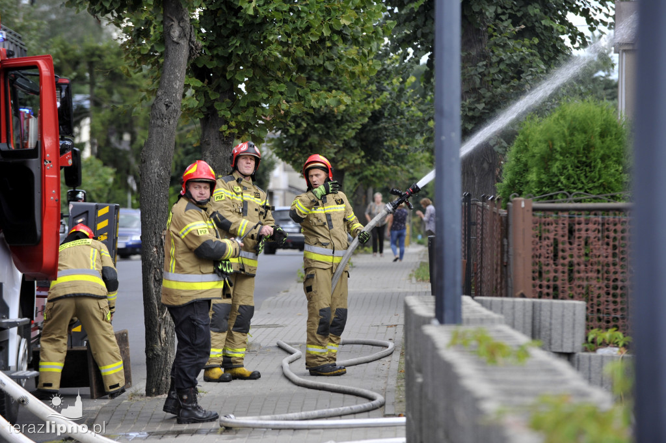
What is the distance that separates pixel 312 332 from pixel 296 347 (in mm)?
3908

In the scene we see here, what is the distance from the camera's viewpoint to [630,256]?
934cm

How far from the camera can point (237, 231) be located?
13805 millimetres

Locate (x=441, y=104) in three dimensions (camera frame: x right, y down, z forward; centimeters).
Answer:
(49, -52, 710)

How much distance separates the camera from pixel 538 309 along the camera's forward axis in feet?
28.7

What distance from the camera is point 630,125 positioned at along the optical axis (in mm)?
10031

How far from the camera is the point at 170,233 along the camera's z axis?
1177cm

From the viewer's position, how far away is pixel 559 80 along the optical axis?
23.1 metres

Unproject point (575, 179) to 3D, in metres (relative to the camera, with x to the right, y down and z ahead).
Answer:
(1.53, -0.26, 10.05)

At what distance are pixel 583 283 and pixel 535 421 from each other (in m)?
5.98

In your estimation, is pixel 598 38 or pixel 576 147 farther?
pixel 598 38

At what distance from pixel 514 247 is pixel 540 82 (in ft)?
42.3

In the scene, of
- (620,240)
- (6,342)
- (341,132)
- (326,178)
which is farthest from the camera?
(341,132)

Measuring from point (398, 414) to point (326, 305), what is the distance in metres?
3.44

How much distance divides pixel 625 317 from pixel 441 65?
2956 millimetres

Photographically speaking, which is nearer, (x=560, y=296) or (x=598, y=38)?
(x=560, y=296)

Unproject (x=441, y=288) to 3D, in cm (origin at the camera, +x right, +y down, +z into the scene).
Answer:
(48, 30, 702)

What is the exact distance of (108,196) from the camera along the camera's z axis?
77562mm

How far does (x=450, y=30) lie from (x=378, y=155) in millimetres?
38863

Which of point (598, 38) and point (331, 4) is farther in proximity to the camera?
point (598, 38)

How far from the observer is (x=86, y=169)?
7169 centimetres

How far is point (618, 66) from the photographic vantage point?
1008 inches

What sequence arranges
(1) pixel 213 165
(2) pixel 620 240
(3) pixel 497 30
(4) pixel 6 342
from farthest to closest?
1. (3) pixel 497 30
2. (1) pixel 213 165
3. (4) pixel 6 342
4. (2) pixel 620 240
